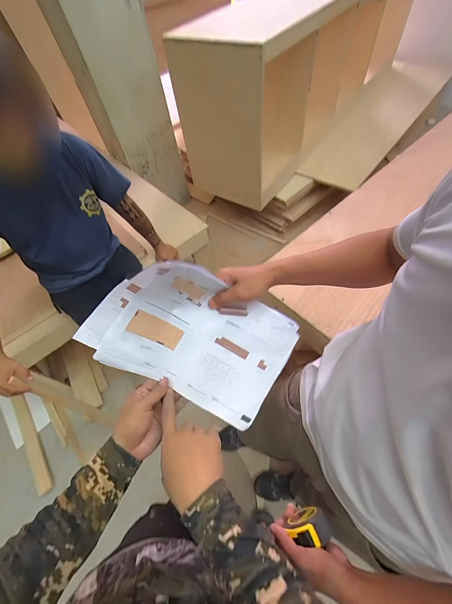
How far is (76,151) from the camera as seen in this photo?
81.5cm

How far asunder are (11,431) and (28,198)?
4.027ft

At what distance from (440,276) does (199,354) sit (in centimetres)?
33.9

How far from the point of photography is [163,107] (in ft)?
5.468

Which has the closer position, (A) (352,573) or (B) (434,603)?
(B) (434,603)

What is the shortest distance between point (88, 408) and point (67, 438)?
0.879 ft

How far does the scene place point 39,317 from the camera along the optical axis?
1121 mm

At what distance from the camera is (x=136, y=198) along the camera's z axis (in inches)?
54.04

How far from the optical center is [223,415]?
0.445m

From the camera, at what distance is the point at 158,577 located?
1.169ft

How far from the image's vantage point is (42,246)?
0.896 meters

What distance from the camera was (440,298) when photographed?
0.225 metres

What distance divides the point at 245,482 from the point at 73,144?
150.8 cm

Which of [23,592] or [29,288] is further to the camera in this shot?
[29,288]

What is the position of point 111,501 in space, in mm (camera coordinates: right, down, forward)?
(-163, 286, 362)

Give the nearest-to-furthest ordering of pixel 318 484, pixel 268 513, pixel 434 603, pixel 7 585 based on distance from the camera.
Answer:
1. pixel 7 585
2. pixel 434 603
3. pixel 318 484
4. pixel 268 513

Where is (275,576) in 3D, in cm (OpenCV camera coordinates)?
(5.5, 30.3, 28.0)

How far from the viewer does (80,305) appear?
108.2 centimetres

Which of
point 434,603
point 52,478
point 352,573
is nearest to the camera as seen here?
point 434,603

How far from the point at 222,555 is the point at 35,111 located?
3.262ft

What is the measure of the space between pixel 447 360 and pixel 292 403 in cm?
38.7

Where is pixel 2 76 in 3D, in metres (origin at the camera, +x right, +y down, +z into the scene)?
(-0.494, -0.499, 0.560)

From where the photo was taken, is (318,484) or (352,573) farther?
(318,484)
